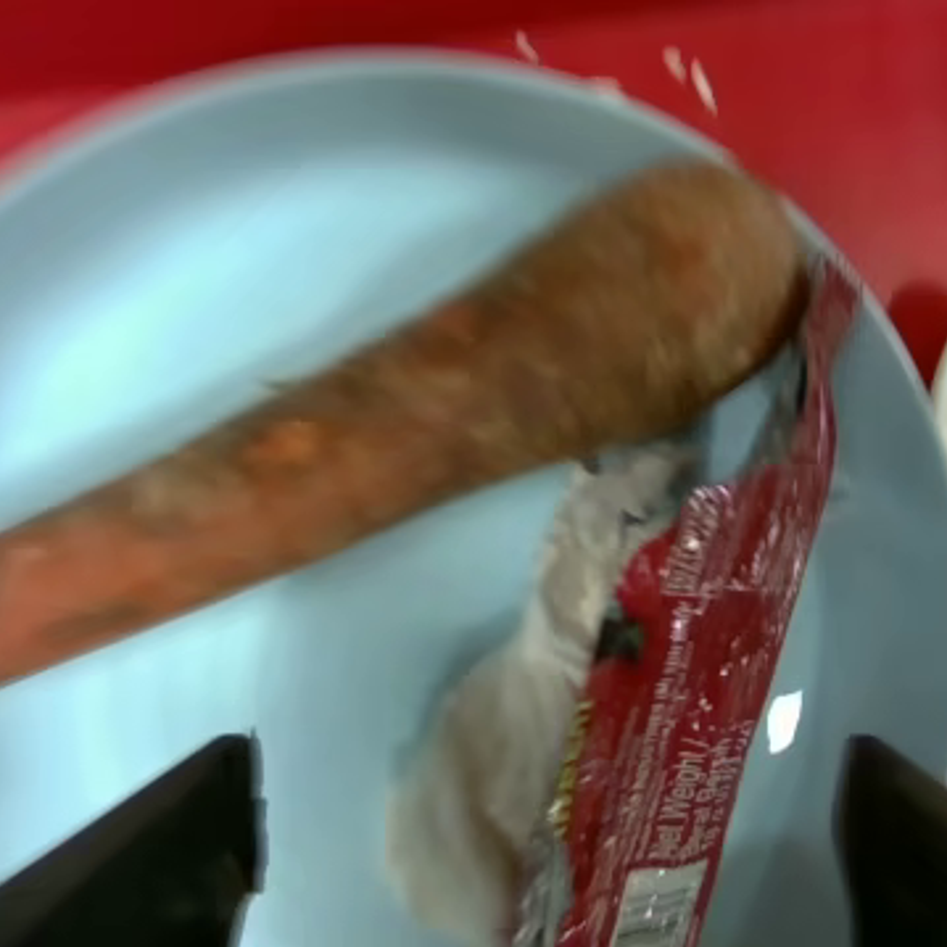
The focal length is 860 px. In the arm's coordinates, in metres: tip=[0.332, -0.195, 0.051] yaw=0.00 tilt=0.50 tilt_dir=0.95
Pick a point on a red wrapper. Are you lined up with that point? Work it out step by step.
Red wrapper: at (700, 689)
Where the gripper would land: (454, 655)
Gap right in the image ≈ 0.026 m
Gap up in the image ≈ 0.004 m
Image right, in the arm's axes = (cos(yaw), sin(yaw)) = (cos(0.00), sin(0.00)) = (1.000, 0.000)
Image up, in the arm's axes = (-sin(yaw), cos(yaw)) = (0.000, 1.000)
Move = gap right × image right + gap up × image up = 0.026 × (1.000, 0.000) + 0.004 × (0.000, 1.000) = (0.026, 0.004) m
Target = tip + move = (0.332, -0.195) + (0.026, 0.004) = (0.358, -0.191) m
Length of the move = √(0.026² + 0.004²) = 0.026 m
Lined up (within 0.02 m)? 0.026 ≥ 0.02, so no
